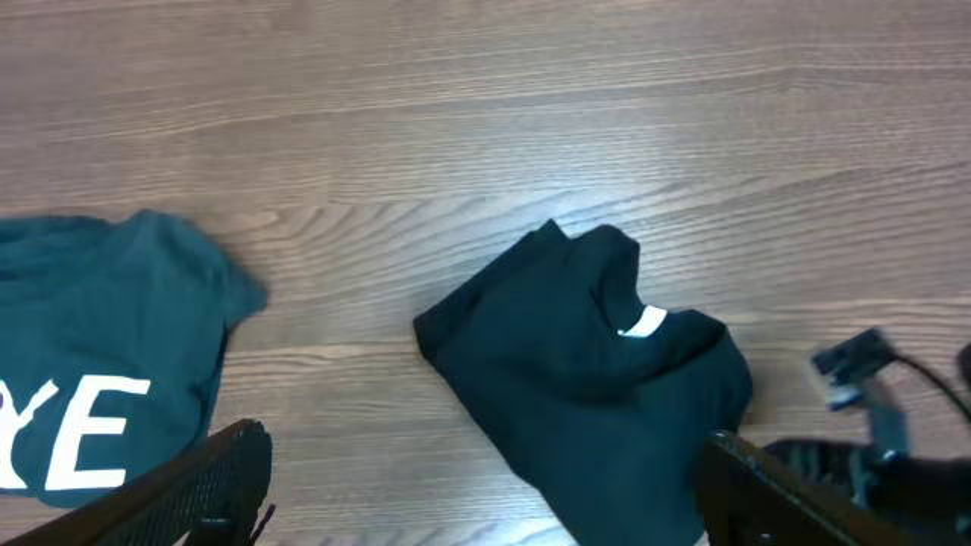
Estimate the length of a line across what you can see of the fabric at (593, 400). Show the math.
Real size ≈ 21.0 cm
Endpoints: (510, 465), (703, 315)
Apparent size = sqrt((703 - 510)^2 + (465 - 315)^2) = 244 px
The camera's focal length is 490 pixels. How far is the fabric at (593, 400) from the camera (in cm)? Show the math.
Distance = focal length * real size / apparent size = 490 * 21.0 / 244 = 42.2 cm
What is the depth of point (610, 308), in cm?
42.1
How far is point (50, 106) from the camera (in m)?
0.451
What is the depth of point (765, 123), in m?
0.455
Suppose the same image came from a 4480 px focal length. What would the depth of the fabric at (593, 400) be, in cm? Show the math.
Distance = focal length * real size / apparent size = 4480 * 21.0 / 244 = 385.6 cm
